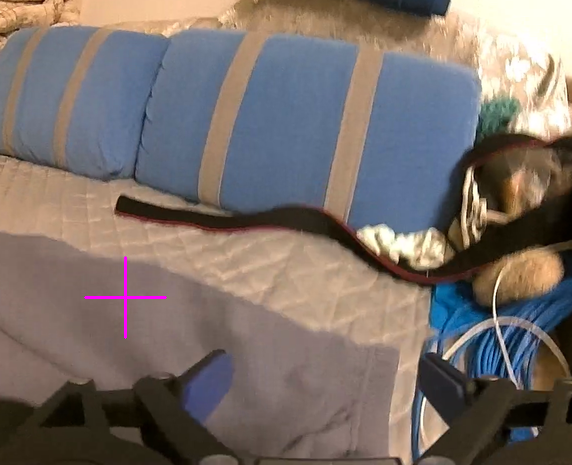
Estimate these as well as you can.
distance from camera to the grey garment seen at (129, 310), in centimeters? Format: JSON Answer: {"estimate_cm": 32.9}
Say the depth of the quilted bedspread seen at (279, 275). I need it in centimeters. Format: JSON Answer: {"estimate_cm": 47.5}
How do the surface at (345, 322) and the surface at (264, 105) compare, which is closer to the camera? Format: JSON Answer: {"estimate": "surface at (345, 322)"}
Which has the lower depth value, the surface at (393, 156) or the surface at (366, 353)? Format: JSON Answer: {"estimate": "surface at (366, 353)"}
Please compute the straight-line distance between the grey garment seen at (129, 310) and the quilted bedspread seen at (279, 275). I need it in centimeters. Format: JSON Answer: {"estimate_cm": 20.5}
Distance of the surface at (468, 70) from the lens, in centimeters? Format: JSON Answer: {"estimate_cm": 54.0}
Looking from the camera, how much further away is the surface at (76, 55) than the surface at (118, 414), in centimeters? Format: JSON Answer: {"estimate_cm": 59.9}
